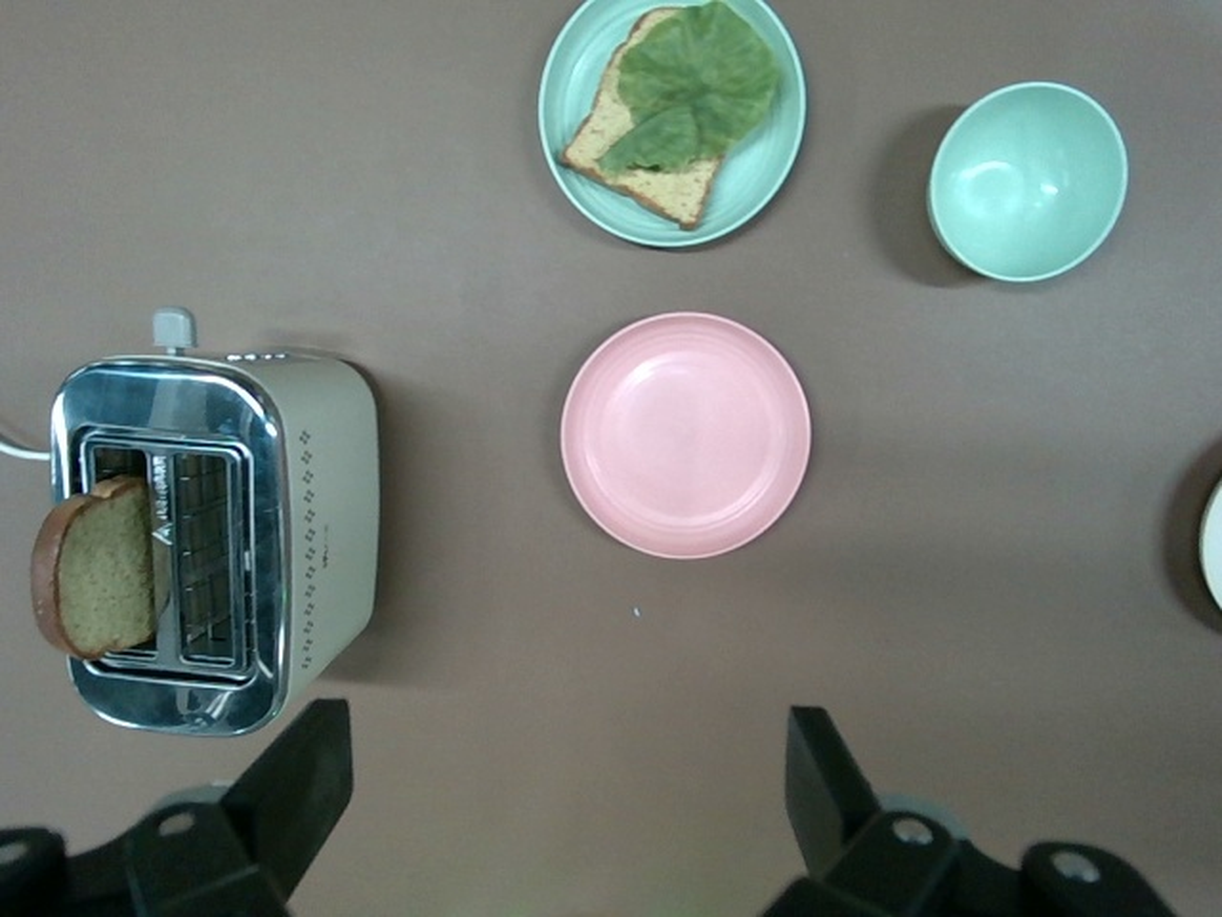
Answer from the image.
Does the pink plate at (x=684, y=436) stretch wider than 100 millimeters?
Yes

Estimate the camera's range to the pink plate at (x=684, y=436). Give it in millimetres. Number only.
611

